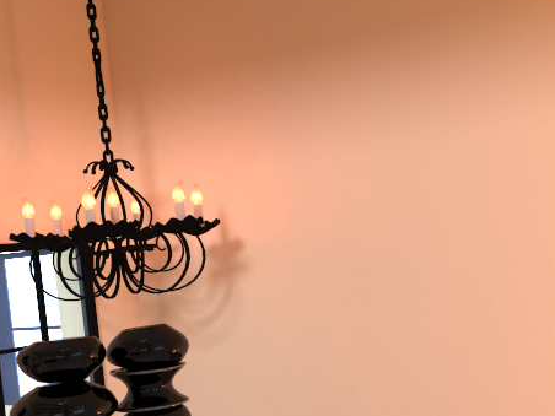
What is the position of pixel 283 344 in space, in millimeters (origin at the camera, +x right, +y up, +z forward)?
(17, -418, 3322)

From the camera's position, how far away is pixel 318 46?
127 inches

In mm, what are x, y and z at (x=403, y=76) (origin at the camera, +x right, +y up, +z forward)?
(351, 365, 3068)

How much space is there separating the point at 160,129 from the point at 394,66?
2.88 feet

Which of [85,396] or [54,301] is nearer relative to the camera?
[85,396]

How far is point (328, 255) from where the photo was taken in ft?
10.6

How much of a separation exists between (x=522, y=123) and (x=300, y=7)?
2.59 ft

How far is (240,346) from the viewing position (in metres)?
3.42

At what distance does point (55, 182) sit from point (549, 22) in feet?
5.15

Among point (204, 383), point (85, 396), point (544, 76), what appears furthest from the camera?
point (204, 383)

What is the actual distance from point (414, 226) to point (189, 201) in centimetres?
81

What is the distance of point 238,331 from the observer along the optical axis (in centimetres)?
342

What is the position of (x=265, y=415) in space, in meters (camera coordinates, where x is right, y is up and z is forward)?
(-0.04, -0.65, 3.37)

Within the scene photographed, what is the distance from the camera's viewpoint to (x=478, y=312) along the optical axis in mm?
2951

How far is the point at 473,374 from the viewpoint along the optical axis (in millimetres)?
2967

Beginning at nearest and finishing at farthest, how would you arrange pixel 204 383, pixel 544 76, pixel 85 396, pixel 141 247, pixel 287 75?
pixel 85 396 < pixel 544 76 < pixel 141 247 < pixel 287 75 < pixel 204 383

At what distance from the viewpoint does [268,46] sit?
131 inches

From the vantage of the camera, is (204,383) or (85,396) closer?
(85,396)

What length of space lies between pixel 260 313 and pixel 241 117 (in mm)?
612

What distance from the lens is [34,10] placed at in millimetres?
3463

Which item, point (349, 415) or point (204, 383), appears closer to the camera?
point (349, 415)

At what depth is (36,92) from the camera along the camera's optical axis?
134 inches

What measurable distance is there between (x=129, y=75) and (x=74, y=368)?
90.1 inches
